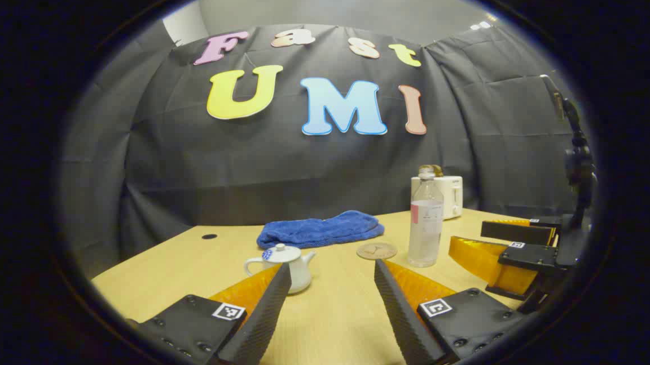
Looking at this photo, is the coaster located at <376, 250> farther from the camera than the small white teapot located at <299, 276>? Reply YES or NO.
YES.
Need depth of the bottle located at <425, 225> from the camera.
27.4 centimeters.
camera to the folded blue towel located at <320, 230> distance pls
51.7 centimeters.
Depth of the spot at pixel <268, 74> from the viewer?
68.4 centimeters.
Is the spot at pixel <336, 66> more remote from the camera than the spot at pixel <386, 319>? Reply YES or NO.
YES.
Compute the depth difference, the spot at pixel <328, 57> minus the spot at pixel <370, 304>.
54.5 centimeters.
How far does the camera sit from the spot at pixel <241, 107>?
65.5 centimeters.
